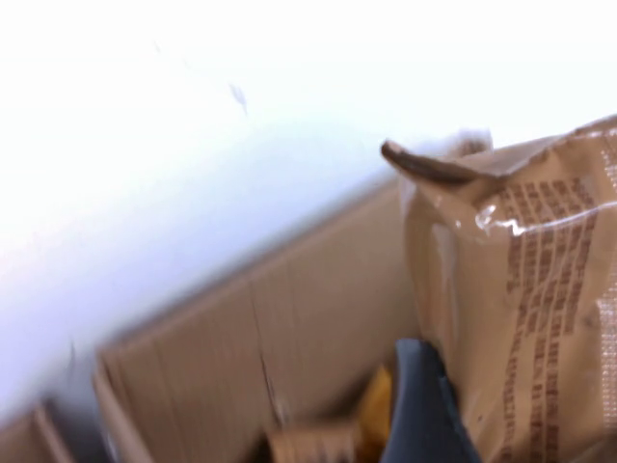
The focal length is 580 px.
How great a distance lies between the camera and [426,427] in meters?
0.080

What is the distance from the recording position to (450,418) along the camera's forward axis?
0.271 feet

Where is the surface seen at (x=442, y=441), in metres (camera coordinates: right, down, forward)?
(0.018, 0.027, 0.077)

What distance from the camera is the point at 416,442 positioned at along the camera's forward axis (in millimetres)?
77

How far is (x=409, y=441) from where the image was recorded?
0.077 meters

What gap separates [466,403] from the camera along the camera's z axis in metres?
0.106

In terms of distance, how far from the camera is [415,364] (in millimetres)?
100

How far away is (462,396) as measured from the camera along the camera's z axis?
0.106m

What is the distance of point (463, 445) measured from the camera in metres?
0.076

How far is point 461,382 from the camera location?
10.5 cm
